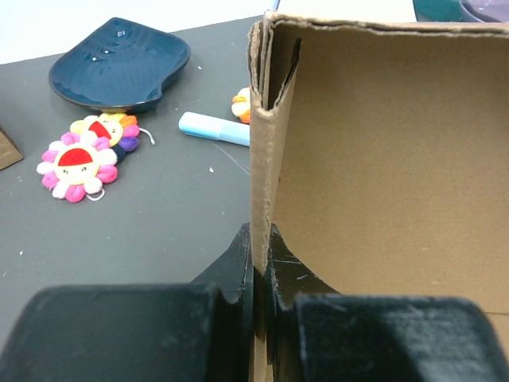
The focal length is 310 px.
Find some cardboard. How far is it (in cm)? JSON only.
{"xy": [11, 155], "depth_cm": 29.9}
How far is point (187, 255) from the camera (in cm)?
24.3
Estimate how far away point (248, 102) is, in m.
0.33
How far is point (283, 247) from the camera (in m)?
0.11
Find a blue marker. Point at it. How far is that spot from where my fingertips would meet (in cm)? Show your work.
Where the fingertips would meet: at (260, 231), depth ≈ 14.9 cm
Blue marker: at (196, 125), depth ≈ 31.5 cm
Ahead = object depth − fingertip depth = 31.5 − 14.9 = 16.6 cm
Right of the fingertips ≈ -6.3 cm
Down from the fingertips ≈ -8.6 cm
Total distance = √(ahead² + right² + down²) = √(16.6² + (-6.3)² + (-8.6)²) = 19.7 cm
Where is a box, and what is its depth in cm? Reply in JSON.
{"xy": [380, 125], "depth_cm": 13.2}
